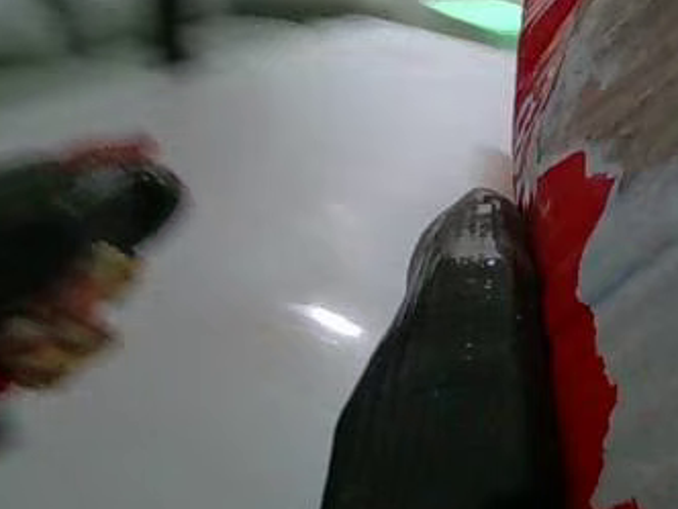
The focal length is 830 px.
**Question:** Camera-to-point at (x=552, y=354) range? Give it in mm.
**Answer:** About 69 mm.

**Question:** What distance separates the point at (x=456, y=258) from the camera? Give it in mm.
**Answer:** About 76 mm.

**Question:** Is distance camera to the point at (x=495, y=250) smaller than 40 mm? Write 1 for yes and 0 for no.
**Answer:** 0

**Question:** Depth reading at the point at (x=646, y=3)? Give it in mm.
**Answer:** About 79 mm.

**Question:** Does the point at (x=566, y=103) appear deeper in the image than the point at (x=78, y=301)? Write 1 for yes and 0 for no.
**Answer:** 0

**Question:** Does the point at (x=148, y=168) lie beyond 100 mm of the camera? Write 1 for yes and 0 for no.
**Answer:** 1

**Question:** Using depth, how far is the point at (x=148, y=168) from the point at (x=495, y=250)? Give it in mm.
**Answer:** About 184 mm.

